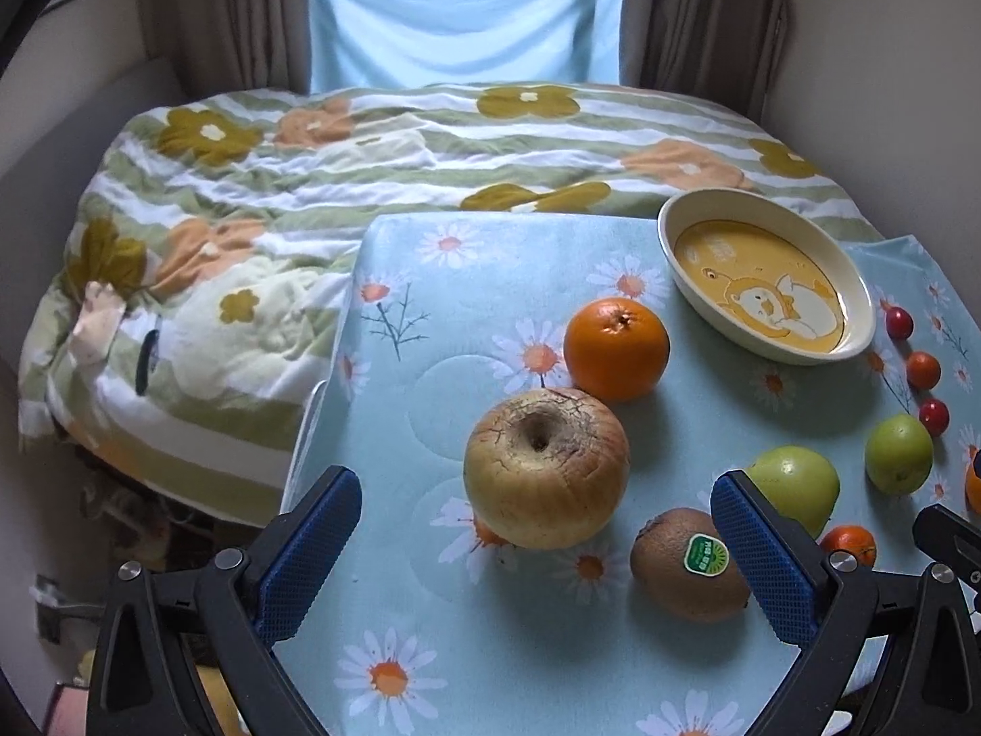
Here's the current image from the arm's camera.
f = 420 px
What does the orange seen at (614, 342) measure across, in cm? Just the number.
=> 5.7
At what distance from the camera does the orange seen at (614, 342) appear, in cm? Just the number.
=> 21.0
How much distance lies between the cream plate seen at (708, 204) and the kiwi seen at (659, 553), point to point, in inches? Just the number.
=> 11.9
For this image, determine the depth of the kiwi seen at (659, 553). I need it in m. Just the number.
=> 0.159
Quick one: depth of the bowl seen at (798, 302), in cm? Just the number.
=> 29.4
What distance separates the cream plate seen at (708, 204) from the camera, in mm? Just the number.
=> 341
